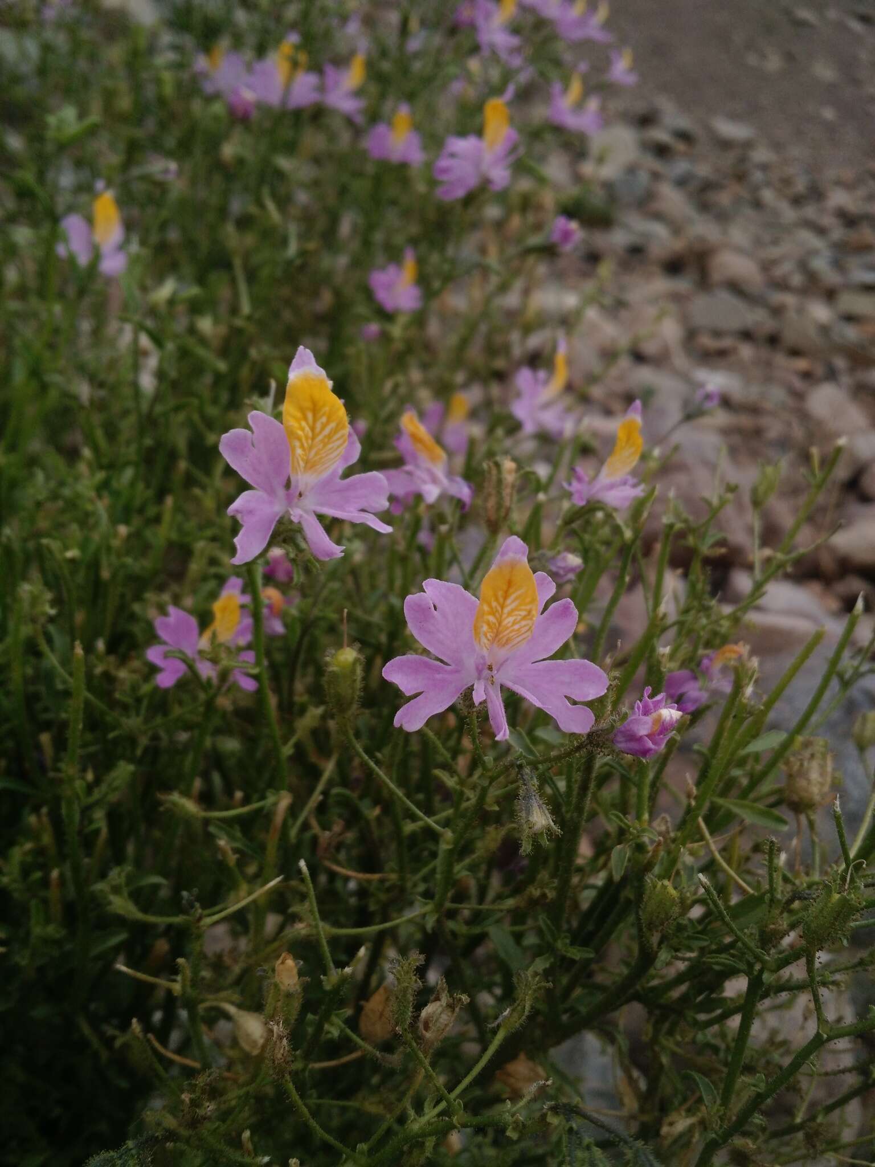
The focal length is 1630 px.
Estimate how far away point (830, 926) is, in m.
0.20
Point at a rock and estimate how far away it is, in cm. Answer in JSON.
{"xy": [721, 313], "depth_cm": 62.8}
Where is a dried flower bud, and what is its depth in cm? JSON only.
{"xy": [532, 813], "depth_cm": 20.1}
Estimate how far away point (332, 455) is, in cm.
21.8
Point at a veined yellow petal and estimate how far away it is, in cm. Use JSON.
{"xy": [314, 424], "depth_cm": 21.4}
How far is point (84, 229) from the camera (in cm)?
37.3
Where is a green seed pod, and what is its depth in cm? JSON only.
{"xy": [808, 775], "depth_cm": 24.1}
